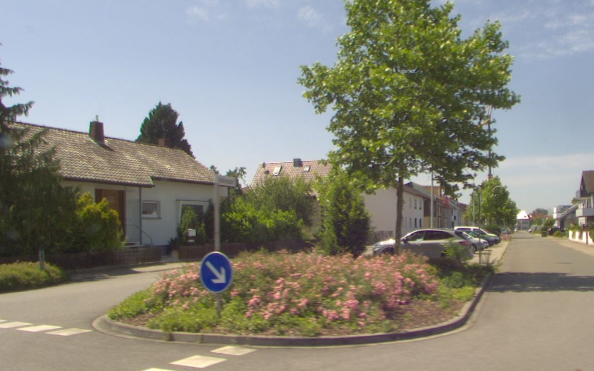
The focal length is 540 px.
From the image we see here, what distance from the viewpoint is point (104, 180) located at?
2611 centimetres

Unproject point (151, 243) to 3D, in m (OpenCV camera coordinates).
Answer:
(-7.96, 3.08, 30.52)

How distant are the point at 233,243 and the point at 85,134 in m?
10.2

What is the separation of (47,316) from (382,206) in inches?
2396

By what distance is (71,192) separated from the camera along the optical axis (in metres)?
20.7

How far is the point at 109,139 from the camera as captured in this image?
33110 millimetres

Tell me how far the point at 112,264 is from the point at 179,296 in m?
14.7

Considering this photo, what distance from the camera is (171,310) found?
31.8ft

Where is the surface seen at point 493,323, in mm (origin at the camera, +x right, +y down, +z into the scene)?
(3445, 2324, 9085)

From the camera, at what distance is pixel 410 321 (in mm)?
8643

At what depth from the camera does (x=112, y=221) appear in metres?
22.8

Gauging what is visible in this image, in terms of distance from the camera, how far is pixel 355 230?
1426cm

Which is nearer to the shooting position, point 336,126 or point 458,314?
point 458,314

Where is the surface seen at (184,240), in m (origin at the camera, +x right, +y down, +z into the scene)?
(-5.87, 2.81, 28.94)

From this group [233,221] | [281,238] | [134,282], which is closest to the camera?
[134,282]

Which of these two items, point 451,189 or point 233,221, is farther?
point 233,221

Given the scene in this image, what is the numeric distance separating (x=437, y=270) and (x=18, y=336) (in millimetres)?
11061

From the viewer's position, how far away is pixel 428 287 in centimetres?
1130

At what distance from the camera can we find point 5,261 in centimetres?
1909

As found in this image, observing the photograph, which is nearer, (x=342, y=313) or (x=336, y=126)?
(x=342, y=313)

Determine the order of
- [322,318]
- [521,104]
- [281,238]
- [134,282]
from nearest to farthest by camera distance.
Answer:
[322,318] → [521,104] → [134,282] → [281,238]

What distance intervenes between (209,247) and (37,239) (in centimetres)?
1024

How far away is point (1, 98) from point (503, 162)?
17929 mm
